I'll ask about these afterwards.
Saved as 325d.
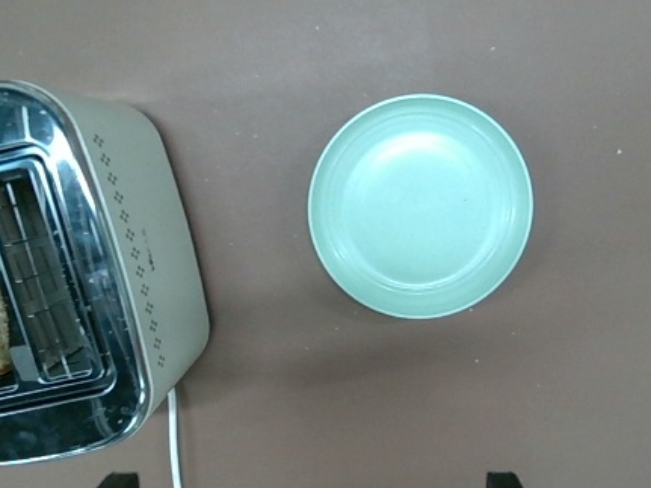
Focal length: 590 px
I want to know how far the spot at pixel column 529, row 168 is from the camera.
Maybe 20.8 in.
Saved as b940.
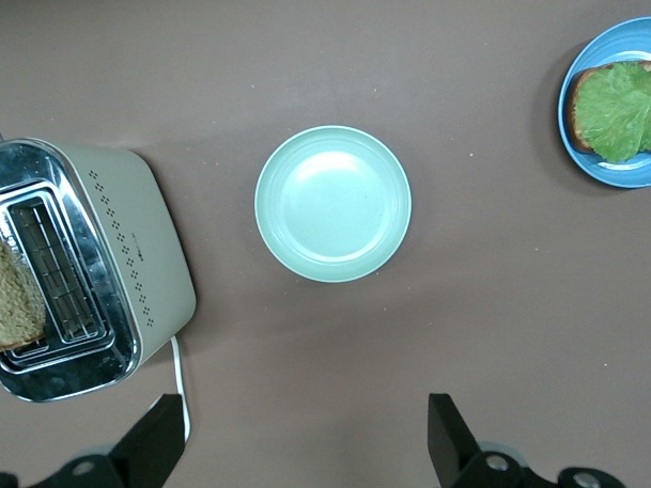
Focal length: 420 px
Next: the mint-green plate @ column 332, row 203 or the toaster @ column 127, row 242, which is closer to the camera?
The toaster.
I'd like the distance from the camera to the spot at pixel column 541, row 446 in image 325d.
Approximately 22.3 in.
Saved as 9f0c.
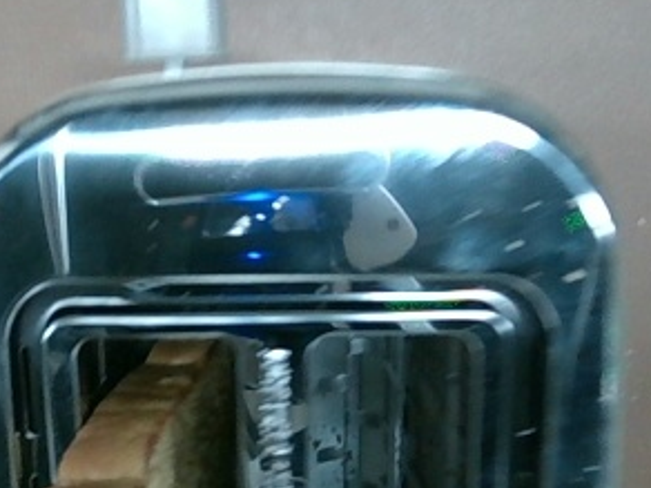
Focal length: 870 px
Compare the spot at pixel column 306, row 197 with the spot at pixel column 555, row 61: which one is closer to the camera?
Should be the spot at pixel column 306, row 197.
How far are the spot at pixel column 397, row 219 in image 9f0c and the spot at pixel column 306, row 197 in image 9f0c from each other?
Estimated: 0.8 in.
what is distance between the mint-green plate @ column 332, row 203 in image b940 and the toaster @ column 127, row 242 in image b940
Straight line: 9.8 in.
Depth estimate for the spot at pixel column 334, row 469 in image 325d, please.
It's about 23.0 in away.
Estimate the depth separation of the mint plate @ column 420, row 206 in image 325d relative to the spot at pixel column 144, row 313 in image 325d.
My estimate is 5.0 in.
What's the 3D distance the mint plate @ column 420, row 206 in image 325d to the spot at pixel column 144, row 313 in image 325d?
It comes to 10.2 in.
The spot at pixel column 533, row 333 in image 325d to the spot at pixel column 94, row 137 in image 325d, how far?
That's roughly 16.4 in.
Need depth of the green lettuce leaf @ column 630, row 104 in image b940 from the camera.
18.3 in.
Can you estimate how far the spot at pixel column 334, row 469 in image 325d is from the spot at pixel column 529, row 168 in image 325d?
Approximately 13.8 in.
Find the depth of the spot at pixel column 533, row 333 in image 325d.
Somewhere near 21.7 in.
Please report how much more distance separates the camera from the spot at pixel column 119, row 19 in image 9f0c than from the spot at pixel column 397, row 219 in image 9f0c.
6.6 in, approximately.
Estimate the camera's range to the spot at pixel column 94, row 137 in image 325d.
The depth is 15.6 in.
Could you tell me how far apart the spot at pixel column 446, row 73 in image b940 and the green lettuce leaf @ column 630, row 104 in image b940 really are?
roughly 8.3 in
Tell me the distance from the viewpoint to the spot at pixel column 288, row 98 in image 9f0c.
Close to 7.2 in.
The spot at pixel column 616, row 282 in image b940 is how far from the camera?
Maybe 21.7 in.
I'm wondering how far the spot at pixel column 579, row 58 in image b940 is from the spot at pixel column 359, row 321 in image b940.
They're about 16.9 in apart.
